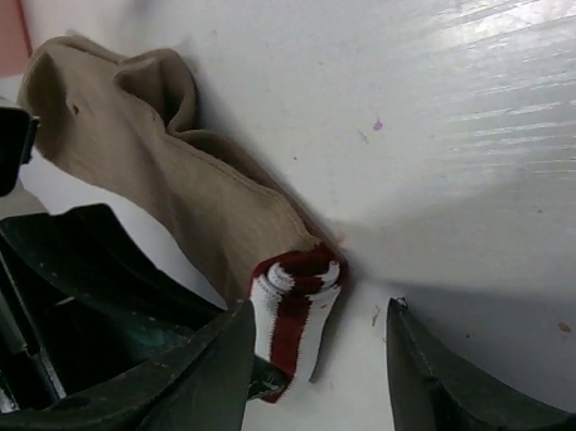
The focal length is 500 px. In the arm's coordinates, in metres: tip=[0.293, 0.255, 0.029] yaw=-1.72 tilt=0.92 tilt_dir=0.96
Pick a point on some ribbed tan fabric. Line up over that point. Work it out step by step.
Ribbed tan fabric: pixel (117, 115)
Where the gripper would land: (363, 294)
Error right in the picture ≈ -0.133 m
Error up in the picture ≈ 0.037 m
Picture right, in the arm's axes = (cos(yaw), sin(yaw)) = (cos(-1.72), sin(-1.72)) = (-0.149, -0.989)
Picture up, in the arm's axes = (-sin(yaw), cos(yaw)) = (0.989, -0.149)
Move = error right × picture right + error up × picture up = -0.133 × (-0.149, -0.989) + 0.037 × (0.989, -0.149) = (0.056, 0.126) m
New position = tip + move = (0.293, 0.255) + (0.056, 0.126) = (0.349, 0.381) m
Distance to move = √(0.056² + 0.126²) = 0.138 m
Lined up to begin with (within 0.02 m)? 0.138 ≥ 0.02, so no
